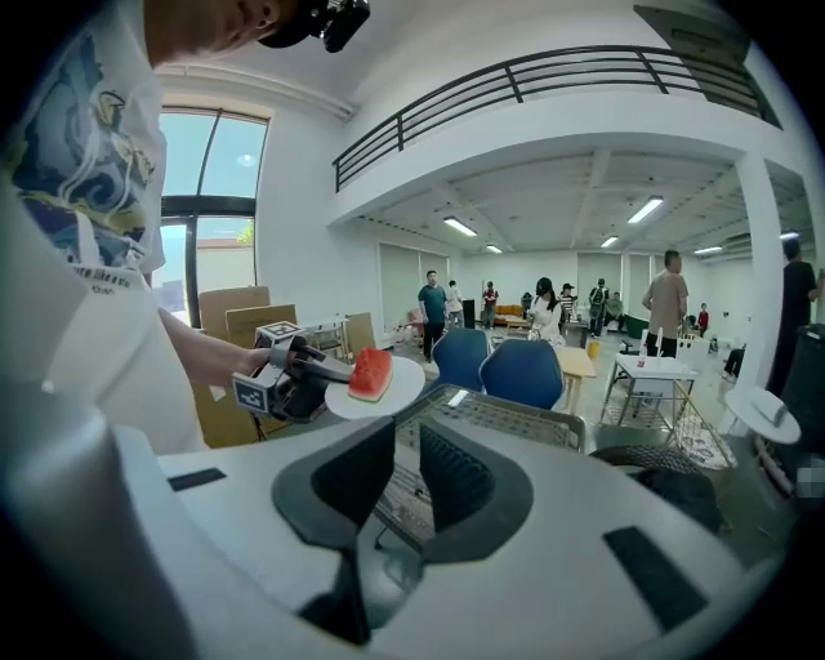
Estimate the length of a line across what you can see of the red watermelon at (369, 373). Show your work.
True size: about 5.3 cm
Opposite edges: (355, 369), (389, 380)
Size in the image = sqrt((389 - 355)^2 + (380 - 369)^2) = 36 px
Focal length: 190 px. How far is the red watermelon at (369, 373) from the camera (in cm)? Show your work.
Depth = focal length * true size / size in the image = 190 * 5.3 / 36 = 28.0 cm
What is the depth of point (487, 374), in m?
1.03
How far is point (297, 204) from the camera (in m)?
2.64
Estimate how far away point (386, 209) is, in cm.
323.1
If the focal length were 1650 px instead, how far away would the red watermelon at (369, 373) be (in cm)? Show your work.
Depth = focal length * true size / size in the image = 1650 * 5.3 / 36 = 242.9 cm
